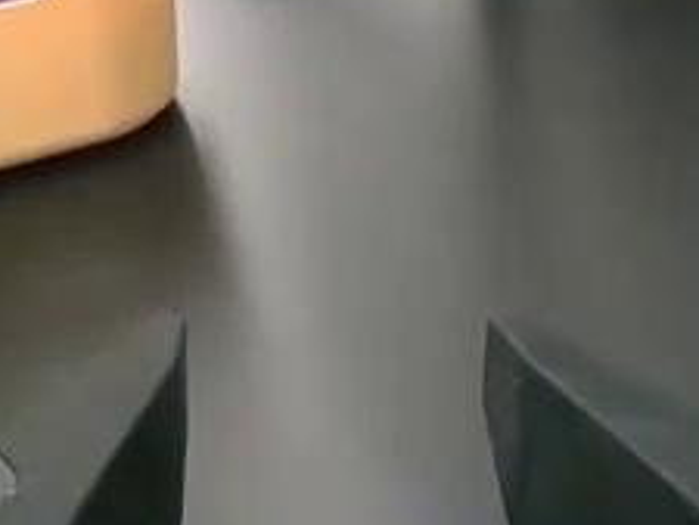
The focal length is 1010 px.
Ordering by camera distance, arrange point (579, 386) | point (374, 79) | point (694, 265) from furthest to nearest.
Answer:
1. point (374, 79)
2. point (694, 265)
3. point (579, 386)

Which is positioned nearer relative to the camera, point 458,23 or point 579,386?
point 579,386

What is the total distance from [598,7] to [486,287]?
235 mm

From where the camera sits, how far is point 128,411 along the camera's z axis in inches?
3.15

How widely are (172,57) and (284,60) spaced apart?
68 millimetres

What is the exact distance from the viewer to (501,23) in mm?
511

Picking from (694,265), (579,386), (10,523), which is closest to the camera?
(10,523)

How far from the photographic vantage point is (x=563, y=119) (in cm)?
42.9

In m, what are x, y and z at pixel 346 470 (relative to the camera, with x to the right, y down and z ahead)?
(-0.002, 0.057, 0.285)

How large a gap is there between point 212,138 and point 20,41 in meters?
0.10

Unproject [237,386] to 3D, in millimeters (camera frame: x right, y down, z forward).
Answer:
(-36, 38, 317)

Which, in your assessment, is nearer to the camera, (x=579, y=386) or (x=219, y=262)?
(x=579, y=386)

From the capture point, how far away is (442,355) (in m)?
0.32

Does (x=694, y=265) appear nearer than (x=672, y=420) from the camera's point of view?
No

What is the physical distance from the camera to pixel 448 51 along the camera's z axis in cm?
49.4

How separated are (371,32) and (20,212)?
209mm

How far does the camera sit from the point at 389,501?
276 millimetres

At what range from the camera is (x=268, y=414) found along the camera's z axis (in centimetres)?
30.6

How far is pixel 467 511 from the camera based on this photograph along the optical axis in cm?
27.1

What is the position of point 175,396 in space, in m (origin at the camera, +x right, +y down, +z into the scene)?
(-0.016, 0.012, 0.091)

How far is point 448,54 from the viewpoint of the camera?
49.1 cm

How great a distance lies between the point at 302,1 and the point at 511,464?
0.49 meters

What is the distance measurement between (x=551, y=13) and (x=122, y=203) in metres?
0.24
